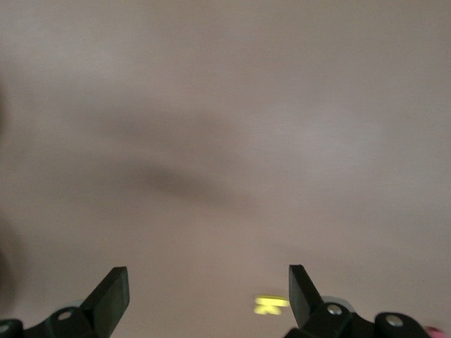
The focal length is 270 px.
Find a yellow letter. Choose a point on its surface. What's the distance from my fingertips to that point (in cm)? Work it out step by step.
Where the fingertips would meet: at (209, 269), depth ≈ 16.4 cm
Yellow letter: at (271, 305), depth ≈ 33.2 cm
Forward = object depth - fingertip depth = 33.2 - 16.4 = 16.8 cm
Right of the fingertips ≈ 6.5 cm
Down from the fingertips ≈ 10.6 cm
Distance = sqrt(forward^2 + right^2 + down^2) = sqrt(16.8^2 + 6.5^2 + 10.6^2) = 20.9 cm
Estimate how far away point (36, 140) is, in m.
0.306
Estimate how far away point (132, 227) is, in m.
0.321
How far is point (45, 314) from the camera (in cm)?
34.0
